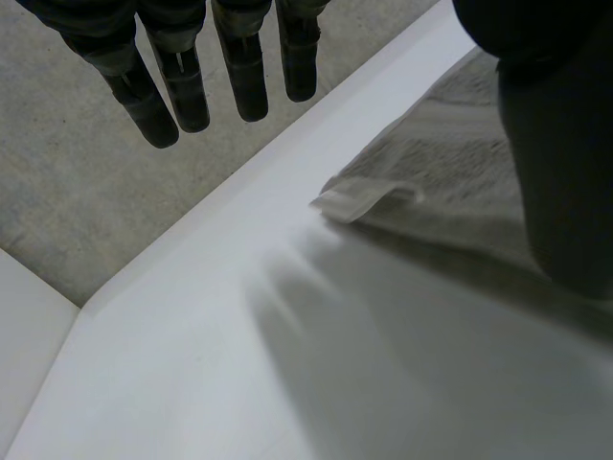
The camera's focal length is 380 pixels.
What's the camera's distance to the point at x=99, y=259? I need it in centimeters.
61.7
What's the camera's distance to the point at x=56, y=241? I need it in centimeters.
58.9
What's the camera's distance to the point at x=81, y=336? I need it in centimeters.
46.3
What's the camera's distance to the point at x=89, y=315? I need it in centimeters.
52.2
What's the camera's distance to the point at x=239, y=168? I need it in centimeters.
64.3
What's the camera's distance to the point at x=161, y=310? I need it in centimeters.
34.0
